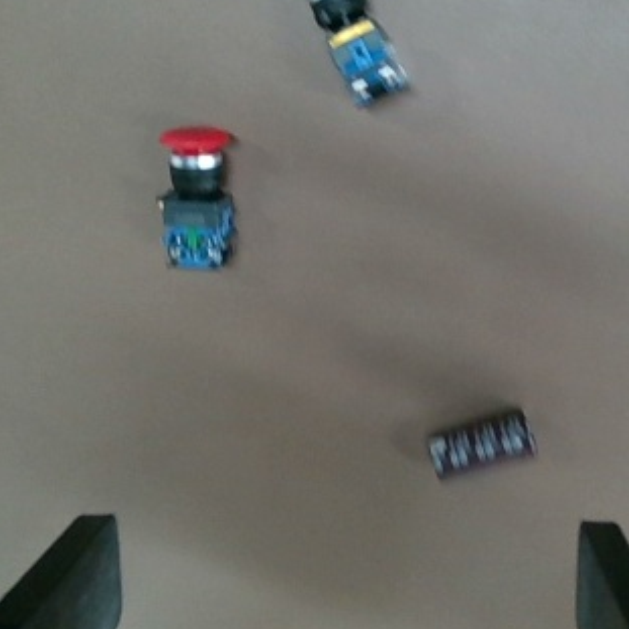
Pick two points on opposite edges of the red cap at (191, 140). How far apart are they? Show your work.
Physical span ≈ 3.9 cm
Edges: (160, 140), (233, 140)
Apparent span = 233 − 160 = 73 px
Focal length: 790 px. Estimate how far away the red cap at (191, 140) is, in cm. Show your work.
Distance = focal length × physical span / apparent span = 790 × 3.9 / 73 = 42.2 cm
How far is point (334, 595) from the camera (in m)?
0.534
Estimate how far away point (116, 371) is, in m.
0.504
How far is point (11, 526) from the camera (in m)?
0.541
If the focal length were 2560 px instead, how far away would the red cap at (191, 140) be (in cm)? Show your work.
Distance = focal length × physical span / apparent span = 2560 × 3.9 / 73 = 136.8 cm
